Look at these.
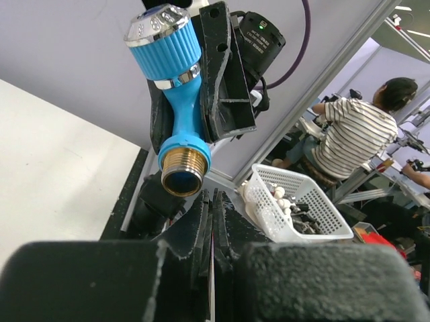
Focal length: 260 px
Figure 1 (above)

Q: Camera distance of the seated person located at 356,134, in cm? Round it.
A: 176 cm.
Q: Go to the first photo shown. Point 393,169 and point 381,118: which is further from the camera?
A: Point 393,169, it's more distant.
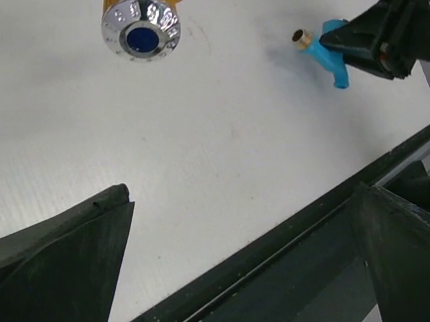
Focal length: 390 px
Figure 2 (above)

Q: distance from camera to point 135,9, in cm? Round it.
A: I'd say 17 cm.
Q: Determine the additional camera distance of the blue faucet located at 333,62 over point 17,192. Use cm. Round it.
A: The blue faucet located at 333,62 is 17 cm farther back.
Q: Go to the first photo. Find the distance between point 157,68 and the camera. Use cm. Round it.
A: That's 15 cm.
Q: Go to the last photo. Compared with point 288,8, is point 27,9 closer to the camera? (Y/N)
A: Y
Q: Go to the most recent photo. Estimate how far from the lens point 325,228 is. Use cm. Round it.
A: Depth: 46 cm.
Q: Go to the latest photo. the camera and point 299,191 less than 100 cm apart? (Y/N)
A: Y
